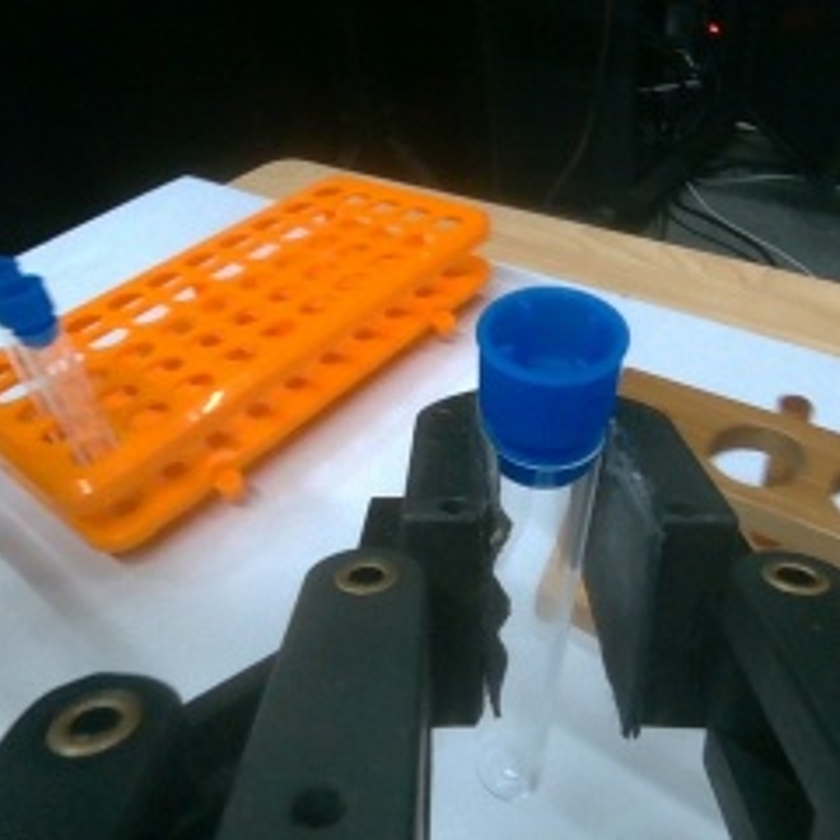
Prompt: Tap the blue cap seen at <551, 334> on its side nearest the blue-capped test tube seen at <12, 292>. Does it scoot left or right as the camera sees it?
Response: right

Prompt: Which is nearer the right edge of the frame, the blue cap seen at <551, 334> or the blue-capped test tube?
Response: the blue cap

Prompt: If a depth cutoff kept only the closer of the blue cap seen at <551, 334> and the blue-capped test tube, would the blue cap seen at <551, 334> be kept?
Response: yes

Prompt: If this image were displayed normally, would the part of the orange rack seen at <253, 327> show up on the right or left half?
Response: left

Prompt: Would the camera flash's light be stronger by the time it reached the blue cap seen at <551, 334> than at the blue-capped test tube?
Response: yes

